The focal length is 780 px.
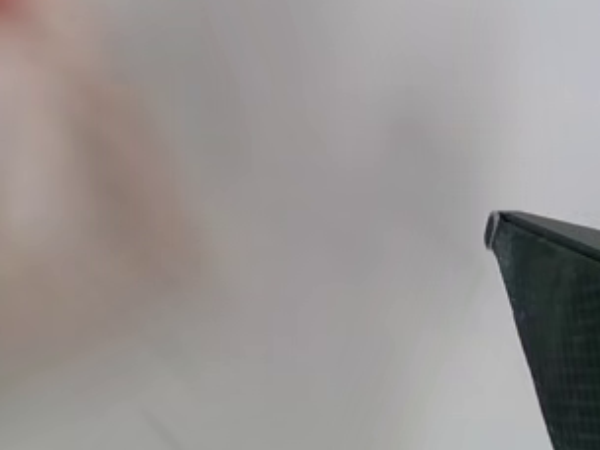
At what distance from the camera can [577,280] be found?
87 mm

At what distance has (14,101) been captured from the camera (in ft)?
0.485

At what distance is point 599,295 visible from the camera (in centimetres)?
8.3

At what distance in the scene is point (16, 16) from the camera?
0.149 meters

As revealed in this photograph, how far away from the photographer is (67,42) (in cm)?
15.3

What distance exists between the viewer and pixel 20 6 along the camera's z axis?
0.149 metres
